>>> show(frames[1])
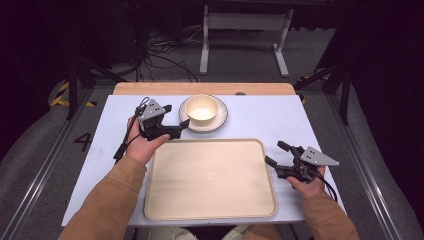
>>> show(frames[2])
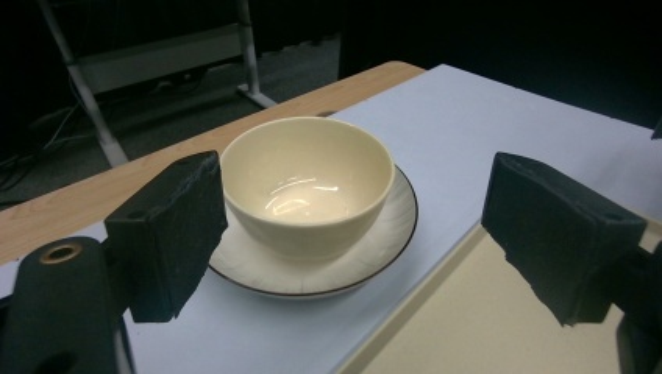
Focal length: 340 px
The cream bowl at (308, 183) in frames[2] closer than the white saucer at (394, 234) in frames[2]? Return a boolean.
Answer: false
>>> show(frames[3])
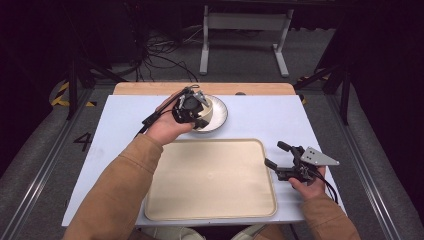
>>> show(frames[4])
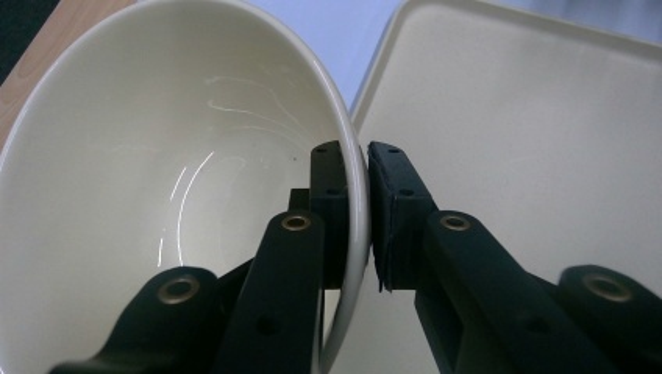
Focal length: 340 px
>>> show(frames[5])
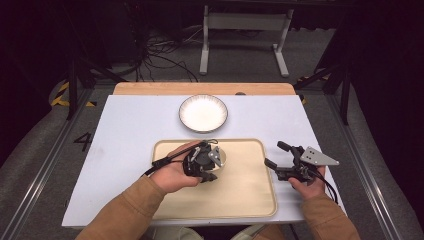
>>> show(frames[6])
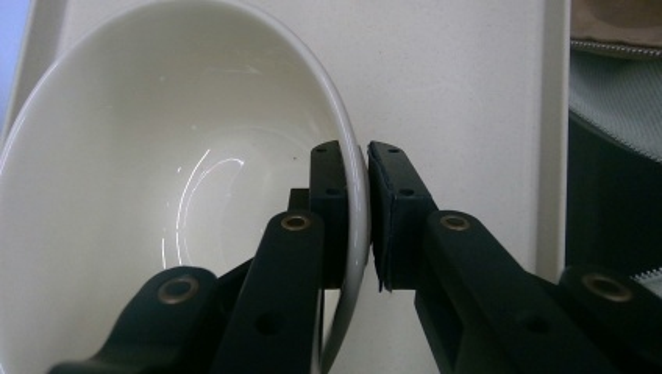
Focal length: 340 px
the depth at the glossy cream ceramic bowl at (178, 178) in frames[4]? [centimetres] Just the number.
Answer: 16.2
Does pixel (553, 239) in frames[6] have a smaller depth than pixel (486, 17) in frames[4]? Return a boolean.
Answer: true
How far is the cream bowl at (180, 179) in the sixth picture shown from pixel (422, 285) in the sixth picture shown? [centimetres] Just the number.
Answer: 11.4
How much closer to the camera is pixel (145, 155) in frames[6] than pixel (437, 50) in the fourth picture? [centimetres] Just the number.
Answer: 12.6
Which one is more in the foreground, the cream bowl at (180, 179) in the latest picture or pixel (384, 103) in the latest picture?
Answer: cream bowl at (180, 179) in the latest picture
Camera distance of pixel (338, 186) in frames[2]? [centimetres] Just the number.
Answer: 29.5
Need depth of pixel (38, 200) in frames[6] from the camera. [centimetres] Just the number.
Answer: 11.4
